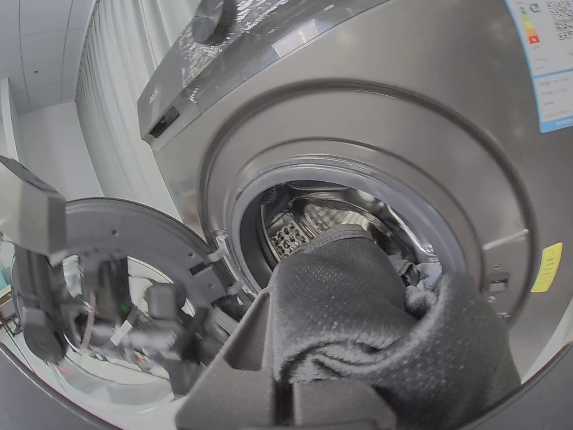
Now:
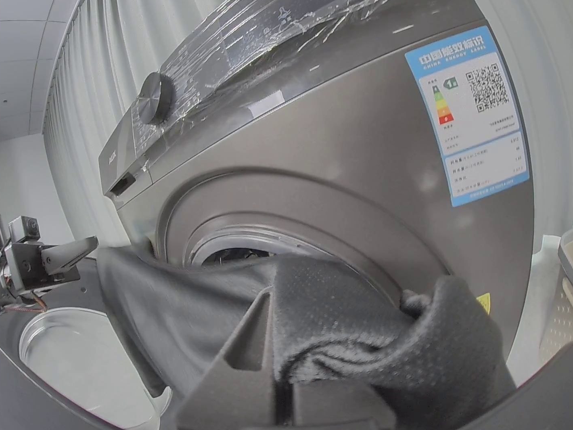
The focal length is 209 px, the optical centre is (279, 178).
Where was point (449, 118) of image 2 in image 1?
[536, 39]
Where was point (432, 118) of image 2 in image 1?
[522, 37]
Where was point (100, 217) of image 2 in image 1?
[133, 178]
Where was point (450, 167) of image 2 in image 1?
[539, 89]
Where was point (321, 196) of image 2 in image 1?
[407, 113]
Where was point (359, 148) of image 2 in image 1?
[453, 59]
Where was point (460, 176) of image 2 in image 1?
[548, 100]
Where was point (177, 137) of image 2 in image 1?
[236, 56]
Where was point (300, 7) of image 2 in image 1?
out of view
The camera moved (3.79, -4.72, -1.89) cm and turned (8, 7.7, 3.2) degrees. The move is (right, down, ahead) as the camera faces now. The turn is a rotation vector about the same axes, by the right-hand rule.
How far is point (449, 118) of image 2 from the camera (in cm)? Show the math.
In image 1: (536, 39)
Lens distortion: too large to triangulate
Estimated depth ≈ 11.2 cm
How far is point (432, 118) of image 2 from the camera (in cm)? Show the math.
In image 1: (522, 37)
Lens distortion: too large to triangulate
Estimated depth ≈ 11.7 cm
